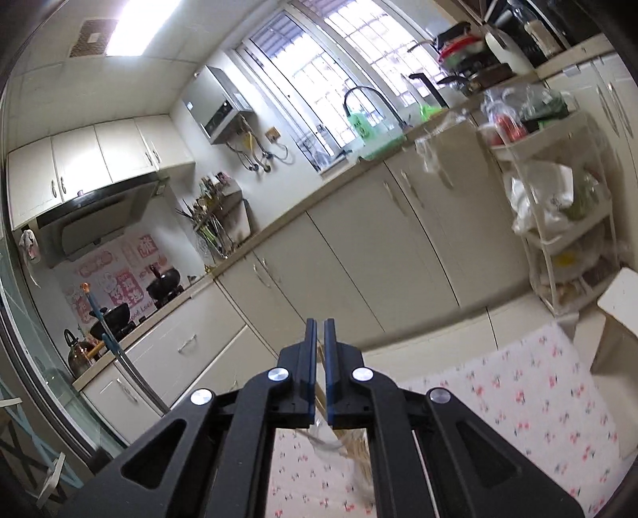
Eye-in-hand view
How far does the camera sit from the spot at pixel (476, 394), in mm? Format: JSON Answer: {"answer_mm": 246}
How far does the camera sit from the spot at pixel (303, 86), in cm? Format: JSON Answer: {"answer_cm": 137.4}
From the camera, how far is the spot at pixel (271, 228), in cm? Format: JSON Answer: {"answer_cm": 110.0}
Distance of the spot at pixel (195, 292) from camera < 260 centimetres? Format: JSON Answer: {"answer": true}
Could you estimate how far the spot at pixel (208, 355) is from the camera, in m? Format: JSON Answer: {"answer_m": 1.169}
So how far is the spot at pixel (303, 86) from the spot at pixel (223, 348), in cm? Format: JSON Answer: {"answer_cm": 177.6}
